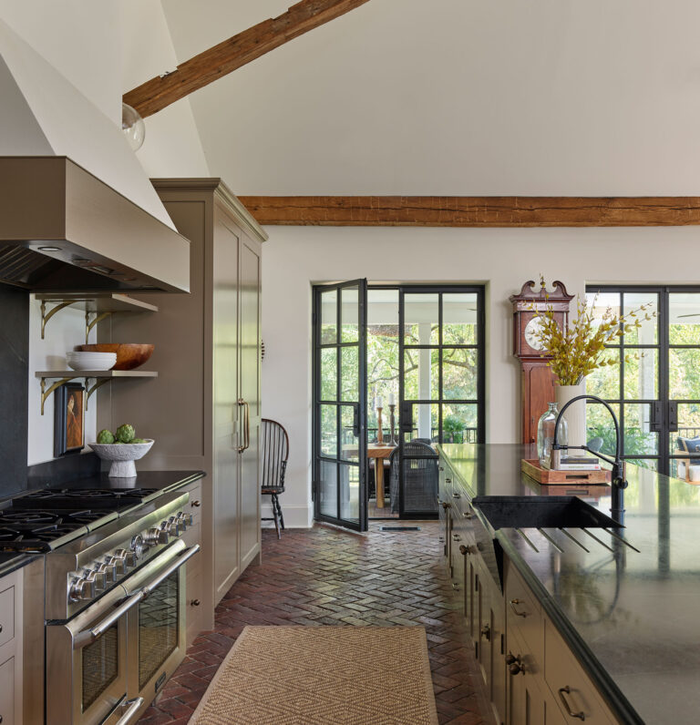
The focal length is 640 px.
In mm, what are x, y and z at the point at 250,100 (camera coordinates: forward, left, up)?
(5020, 777, 2040)

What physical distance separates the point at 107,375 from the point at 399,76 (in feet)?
10.8

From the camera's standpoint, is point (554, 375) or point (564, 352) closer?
point (564, 352)

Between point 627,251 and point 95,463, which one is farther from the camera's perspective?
point 627,251

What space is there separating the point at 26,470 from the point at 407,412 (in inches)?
149

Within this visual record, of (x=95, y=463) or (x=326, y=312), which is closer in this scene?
(x=95, y=463)

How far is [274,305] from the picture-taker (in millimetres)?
5809

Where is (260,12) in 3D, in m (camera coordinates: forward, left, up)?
(4.43, 0.62, 2.41)

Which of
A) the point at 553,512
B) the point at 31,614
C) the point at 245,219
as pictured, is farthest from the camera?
the point at 245,219

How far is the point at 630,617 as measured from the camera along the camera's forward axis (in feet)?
3.88

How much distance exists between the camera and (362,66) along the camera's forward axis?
482 centimetres

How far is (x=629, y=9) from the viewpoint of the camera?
4445mm

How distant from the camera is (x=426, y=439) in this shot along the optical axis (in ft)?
19.9

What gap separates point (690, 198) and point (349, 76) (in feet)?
10.4

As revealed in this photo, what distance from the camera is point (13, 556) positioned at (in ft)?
5.85

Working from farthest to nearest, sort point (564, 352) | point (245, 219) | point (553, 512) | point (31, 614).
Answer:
point (245, 219), point (564, 352), point (553, 512), point (31, 614)

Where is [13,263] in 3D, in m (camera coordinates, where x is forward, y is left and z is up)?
(2.43, 1.27, 0.37)

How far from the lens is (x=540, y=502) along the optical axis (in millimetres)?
2566

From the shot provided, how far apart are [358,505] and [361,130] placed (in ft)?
10.2

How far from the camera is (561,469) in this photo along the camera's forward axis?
9.48ft

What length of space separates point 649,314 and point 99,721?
18.2ft

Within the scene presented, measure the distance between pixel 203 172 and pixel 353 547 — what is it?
3337 millimetres

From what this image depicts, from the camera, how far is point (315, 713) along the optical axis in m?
2.64
